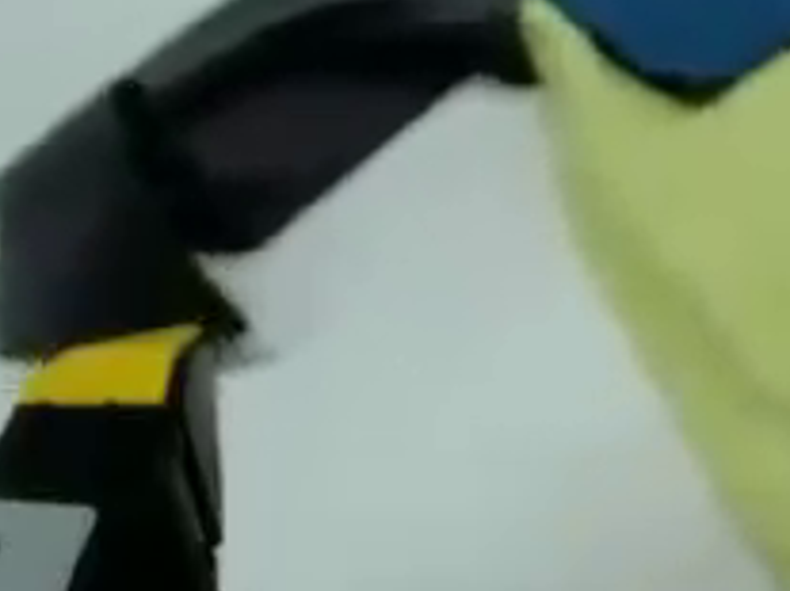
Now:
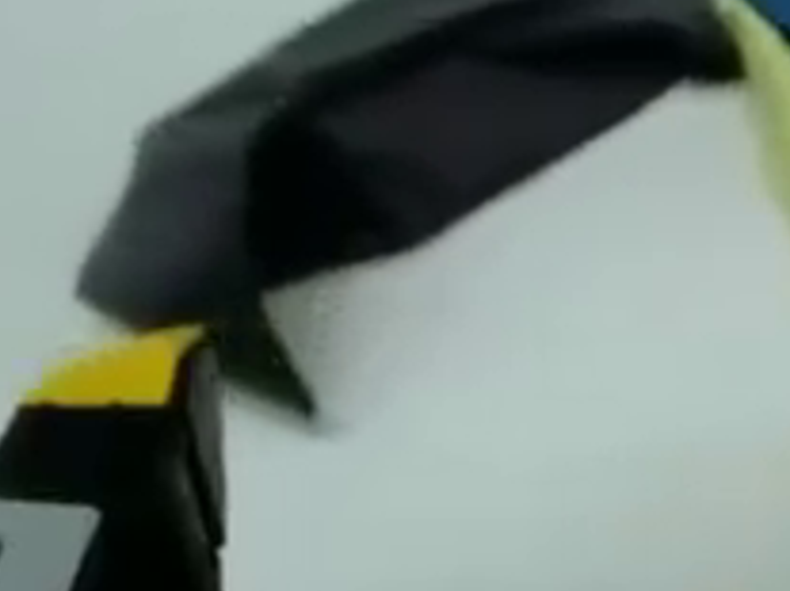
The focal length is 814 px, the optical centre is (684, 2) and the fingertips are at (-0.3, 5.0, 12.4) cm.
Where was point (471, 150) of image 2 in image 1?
[302, 157]
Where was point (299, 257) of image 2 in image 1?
[162, 266]
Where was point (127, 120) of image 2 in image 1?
[21, 130]
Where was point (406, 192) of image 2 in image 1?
[244, 202]
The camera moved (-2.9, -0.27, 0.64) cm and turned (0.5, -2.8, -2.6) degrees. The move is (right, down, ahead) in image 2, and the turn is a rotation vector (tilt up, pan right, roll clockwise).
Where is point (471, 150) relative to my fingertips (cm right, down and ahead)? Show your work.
Match in image 1: (302, 157)
Lens distortion: too large to triangulate
Depth ≈ 25.6 cm
Right of the camera ≈ -7.0 cm
Down from the camera ≈ 4.8 cm
Offset = (right, down, depth) - fingertips = (-7.0, 4.8, 25.6) - (-0.3, 5.0, 12.4) = (-6.7, -0.2, 13.2) cm
Between the fingers? no
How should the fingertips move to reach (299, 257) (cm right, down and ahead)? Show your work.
Match in image 1: (162, 266)
Lens distortion: too large to triangulate
Depth ≈ 21.5 cm
Right of the camera ≈ -11.5 cm
Down from the camera ≈ 7.6 cm
Offset = (right, down, depth) - fingertips = (-11.5, 7.6, 21.5) - (-0.3, 5.0, 12.4) = (-11.2, 2.6, 9.1) cm
Between the fingers? no
